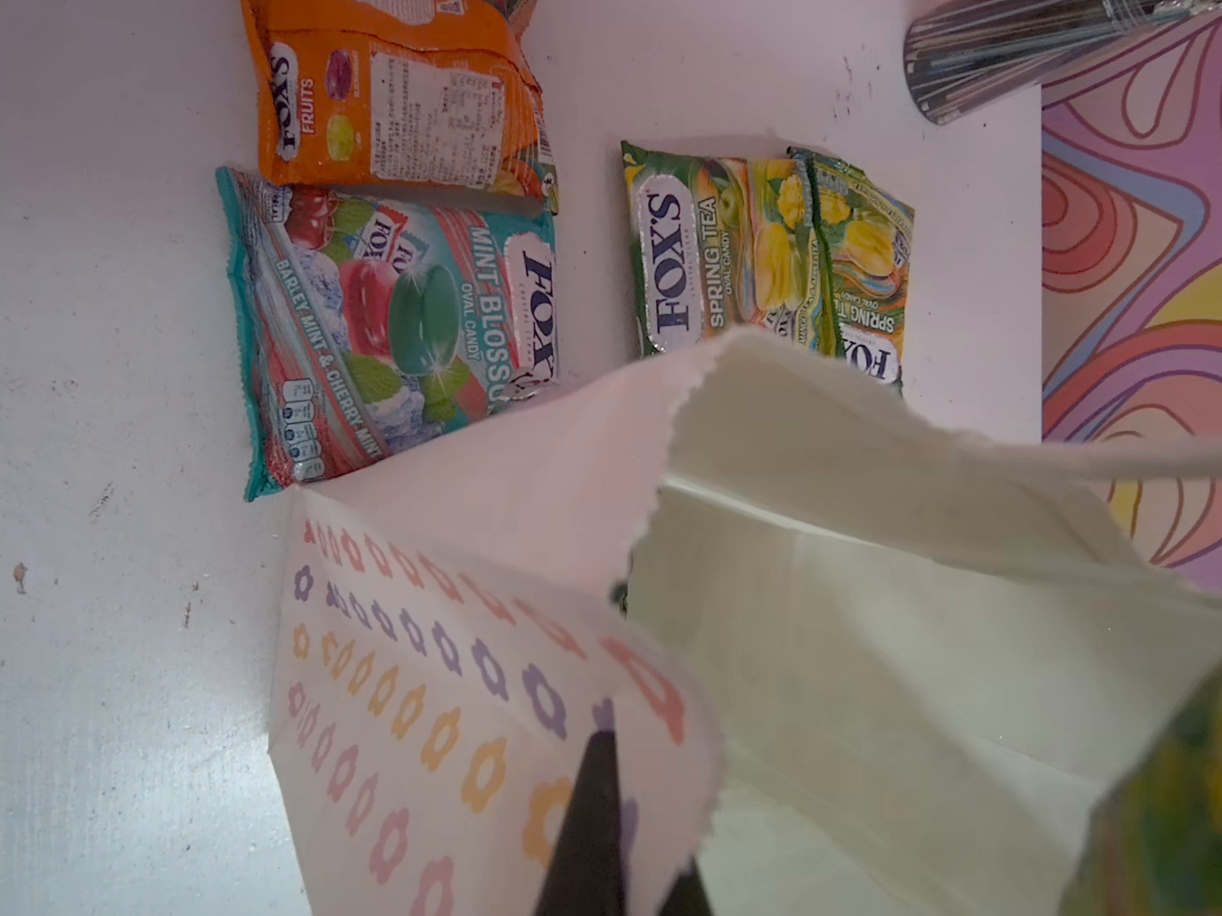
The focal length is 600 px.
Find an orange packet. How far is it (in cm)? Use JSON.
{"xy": [388, 4], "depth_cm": 25.6}
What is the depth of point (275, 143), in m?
0.252
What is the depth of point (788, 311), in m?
0.390
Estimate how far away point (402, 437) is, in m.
0.255
